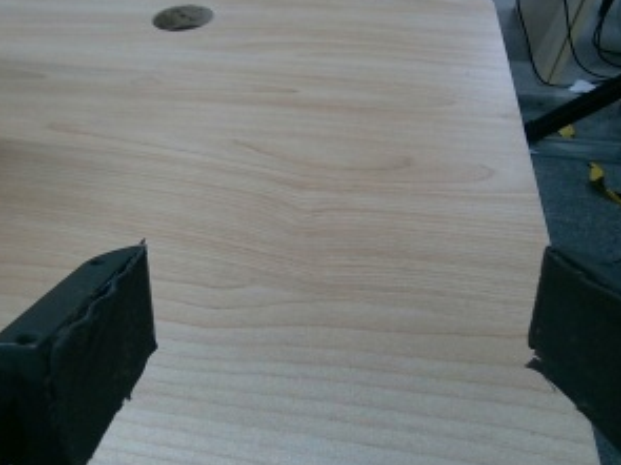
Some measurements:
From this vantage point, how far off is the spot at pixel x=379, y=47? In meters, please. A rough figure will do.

About 0.33 m.

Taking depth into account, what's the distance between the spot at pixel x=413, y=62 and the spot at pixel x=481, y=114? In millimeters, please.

About 71 mm.

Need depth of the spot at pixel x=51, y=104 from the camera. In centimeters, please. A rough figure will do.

About 29 cm.

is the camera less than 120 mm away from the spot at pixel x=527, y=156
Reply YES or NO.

NO.

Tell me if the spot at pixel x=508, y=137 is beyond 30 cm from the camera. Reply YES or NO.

NO.

